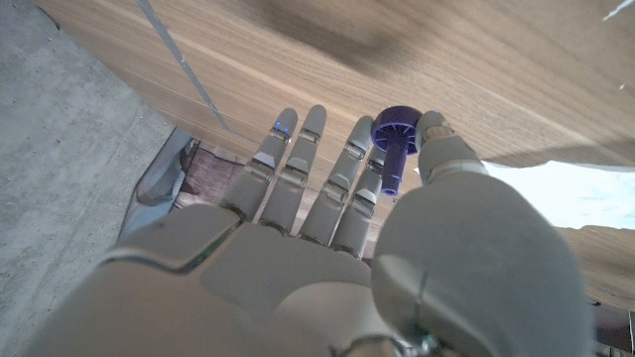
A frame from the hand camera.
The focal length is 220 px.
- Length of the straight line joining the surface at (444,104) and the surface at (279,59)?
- about 15.8 centimeters
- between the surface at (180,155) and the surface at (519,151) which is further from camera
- the surface at (180,155)
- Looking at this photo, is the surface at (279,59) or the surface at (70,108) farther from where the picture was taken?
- the surface at (70,108)
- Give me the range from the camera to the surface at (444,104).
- about 19.0 centimeters
